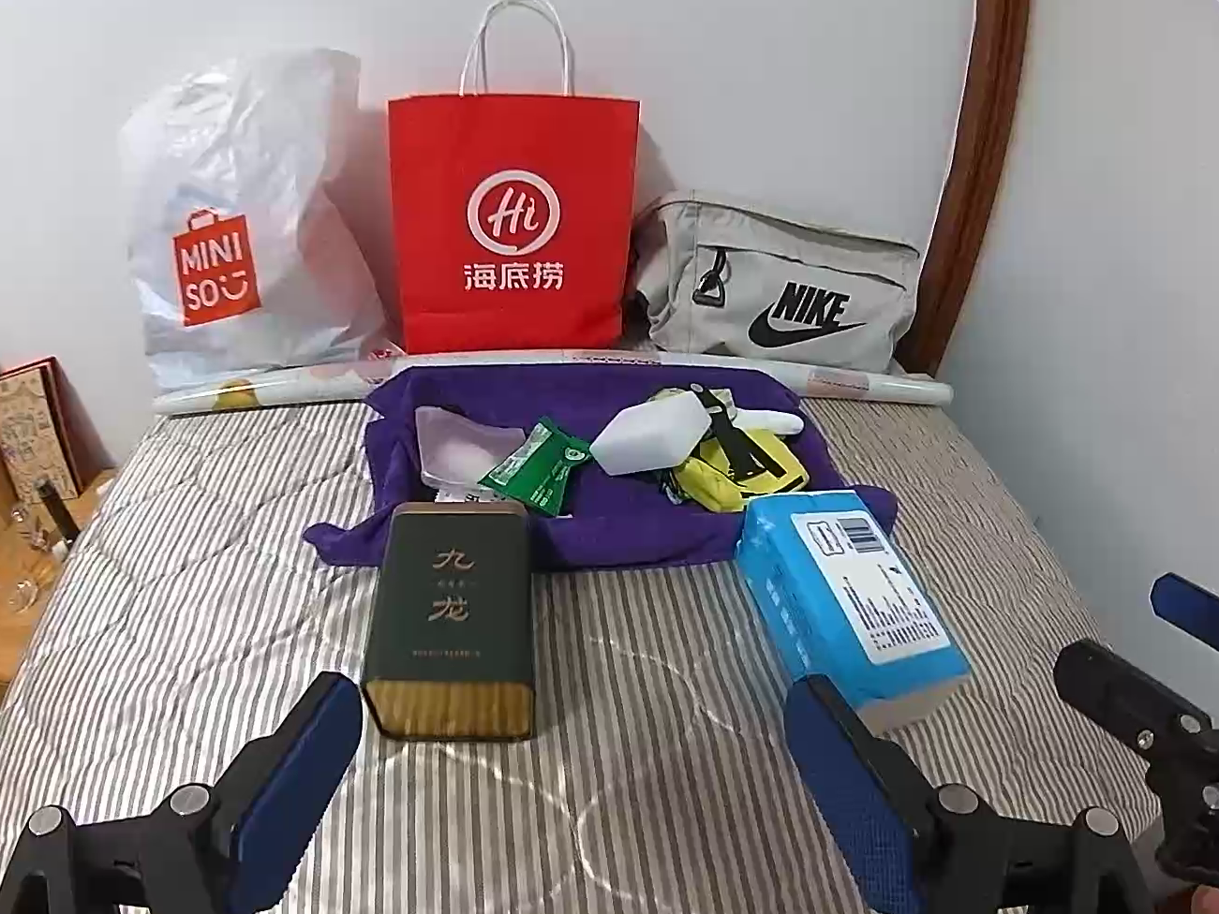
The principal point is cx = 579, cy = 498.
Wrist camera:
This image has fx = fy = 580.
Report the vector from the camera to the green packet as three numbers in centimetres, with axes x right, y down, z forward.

(-2.3, -3.7, 40.8)

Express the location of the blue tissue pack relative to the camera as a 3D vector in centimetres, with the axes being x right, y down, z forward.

(15.5, 4.1, 29.4)

